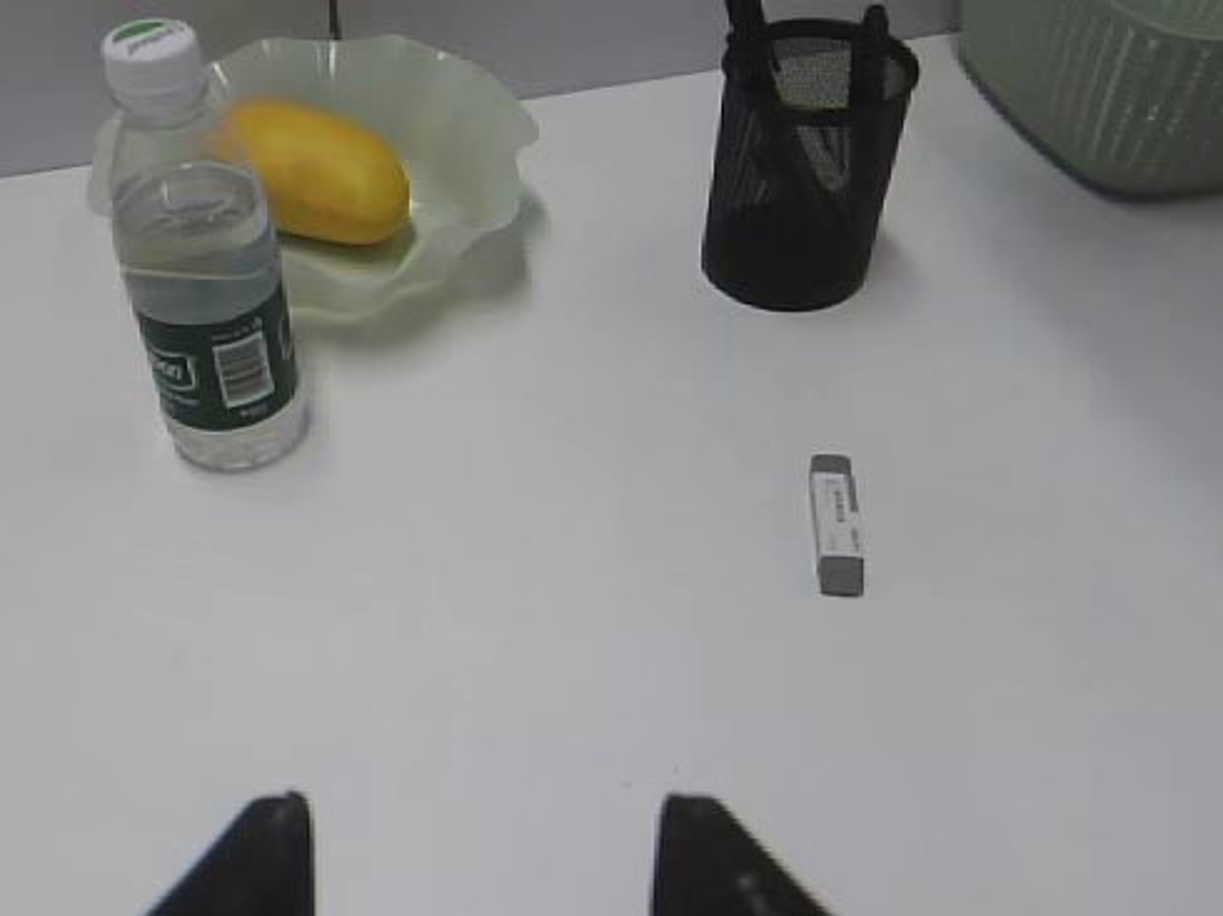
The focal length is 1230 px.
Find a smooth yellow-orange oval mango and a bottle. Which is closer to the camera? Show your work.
Smooth yellow-orange oval mango: at (338, 185), depth: about 57.9 cm
Bottle: at (193, 225), depth: about 42.0 cm
Compare the depths: 42.0 < 57.9
Closer: bottle
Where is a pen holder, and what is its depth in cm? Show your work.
Pixel: (814, 93)
Endpoints: (716, 153), (890, 173)
Size in the image = sqrt((890 - 716)^2 + (173 - 153)^2) = 175 px
Actual size: about 7.4 cm
Depth = focal length * actual size / size in the image = 1230 * 7.4 / 175 = 52.0 cm
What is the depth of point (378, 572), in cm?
46.9
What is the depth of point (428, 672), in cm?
43.5
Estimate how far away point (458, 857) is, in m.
0.386
